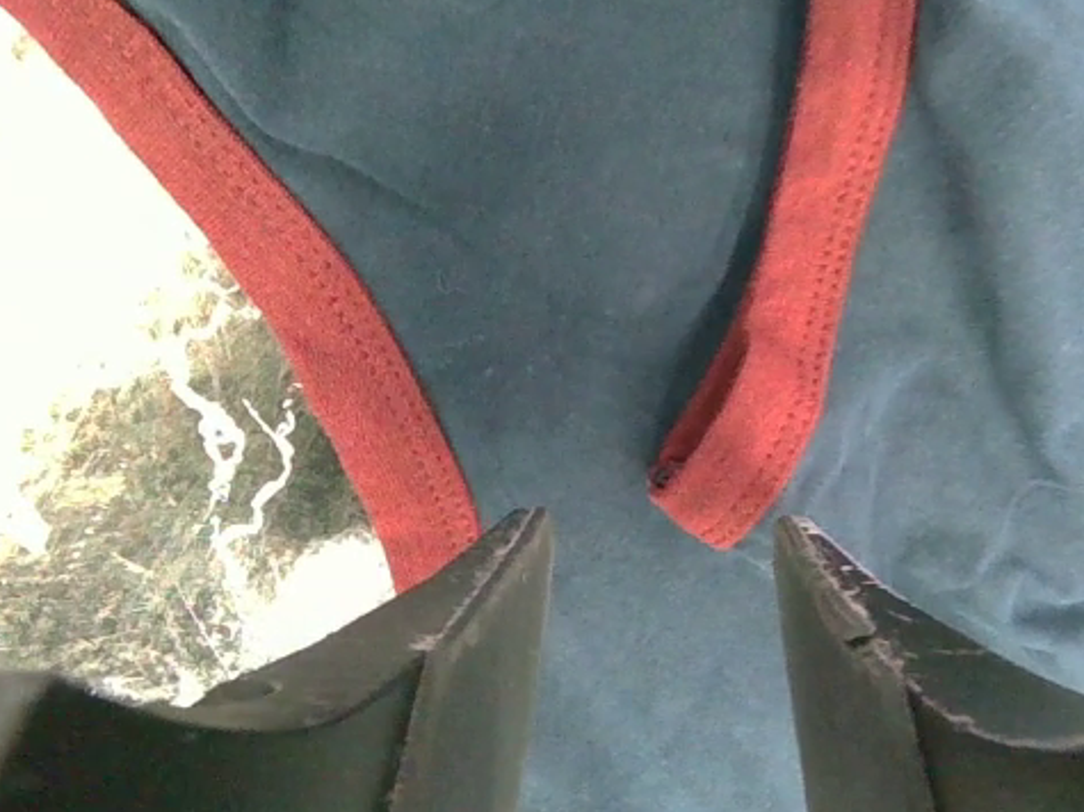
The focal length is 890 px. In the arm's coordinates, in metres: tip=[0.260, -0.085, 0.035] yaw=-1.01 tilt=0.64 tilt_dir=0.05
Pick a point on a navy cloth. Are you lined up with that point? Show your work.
Navy cloth: at (514, 78)
Where the gripper would land if lowered straight down: (614, 481)
Offset right in the image: about -0.017 m
Offset up in the image: about 0.072 m
Image right, in the arm's axes = (cos(yaw), sin(yaw)) = (cos(-1.01), sin(-1.01)) = (0.532, -0.847)
Image up, in the arm's axes = (-sin(yaw), cos(yaw)) = (0.847, 0.532)
Move = offset right * image right + offset up * image up = -0.017 * (0.532, -0.847) + 0.072 * (0.847, 0.532) = (0.052, 0.053) m
Goal = tip + move = (0.260, -0.085) + (0.052, 0.053) = (0.312, -0.032) m
Length of the move = sqrt(0.052^2 + 0.053^2) = 0.074 m
Lined up (within 0.02 m)? 0.074 >= 0.02, so no
